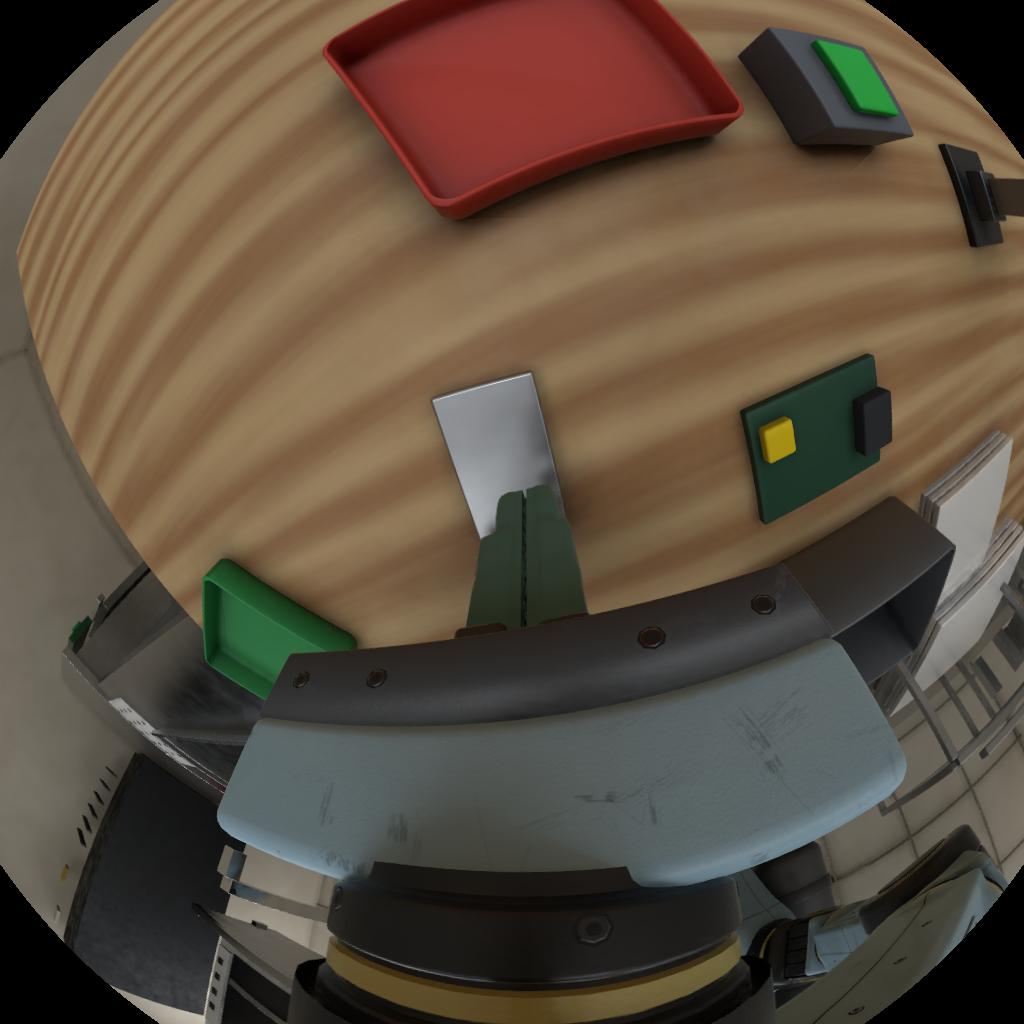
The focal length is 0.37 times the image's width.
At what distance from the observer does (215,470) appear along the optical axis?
192 millimetres

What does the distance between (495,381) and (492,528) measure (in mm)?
78

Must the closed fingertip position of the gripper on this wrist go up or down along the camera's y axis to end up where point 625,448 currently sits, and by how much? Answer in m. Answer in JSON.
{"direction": "up", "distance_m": 0.031}

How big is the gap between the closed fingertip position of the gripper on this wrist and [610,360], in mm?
80

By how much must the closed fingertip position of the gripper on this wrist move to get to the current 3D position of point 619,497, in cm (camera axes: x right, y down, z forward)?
(5.0, -0.7, 4.3)

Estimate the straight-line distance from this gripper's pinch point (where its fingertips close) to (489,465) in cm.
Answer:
4.1

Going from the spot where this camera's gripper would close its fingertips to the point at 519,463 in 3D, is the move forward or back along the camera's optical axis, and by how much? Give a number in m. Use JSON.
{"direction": "forward", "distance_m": 0.029}

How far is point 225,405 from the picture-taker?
17.1 cm

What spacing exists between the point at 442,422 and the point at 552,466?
57 mm

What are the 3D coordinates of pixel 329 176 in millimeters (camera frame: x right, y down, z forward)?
(-88, -162, 113)

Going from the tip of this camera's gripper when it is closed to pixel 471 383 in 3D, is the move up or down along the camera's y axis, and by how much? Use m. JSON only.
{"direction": "up", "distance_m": 0.059}

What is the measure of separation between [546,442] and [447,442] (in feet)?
0.16

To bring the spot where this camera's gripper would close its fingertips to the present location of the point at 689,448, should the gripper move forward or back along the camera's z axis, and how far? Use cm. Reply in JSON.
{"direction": "forward", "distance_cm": 2.7}

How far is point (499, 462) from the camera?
0.594ft

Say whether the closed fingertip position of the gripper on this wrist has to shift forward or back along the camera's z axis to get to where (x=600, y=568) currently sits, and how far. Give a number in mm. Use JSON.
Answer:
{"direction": "forward", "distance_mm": 66}

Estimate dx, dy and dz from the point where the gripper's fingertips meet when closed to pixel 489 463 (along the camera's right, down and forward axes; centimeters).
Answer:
(-1.8, -2.3, 2.9)

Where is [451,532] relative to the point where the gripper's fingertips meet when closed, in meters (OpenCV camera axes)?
(-0.042, 0.012, 0.056)

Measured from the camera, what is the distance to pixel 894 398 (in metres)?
0.15

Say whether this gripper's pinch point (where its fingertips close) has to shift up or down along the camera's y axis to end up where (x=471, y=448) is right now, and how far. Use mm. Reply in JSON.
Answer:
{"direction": "up", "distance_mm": 30}

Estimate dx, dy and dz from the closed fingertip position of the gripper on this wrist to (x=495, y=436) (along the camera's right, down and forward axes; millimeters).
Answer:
(-15, -35, 22)
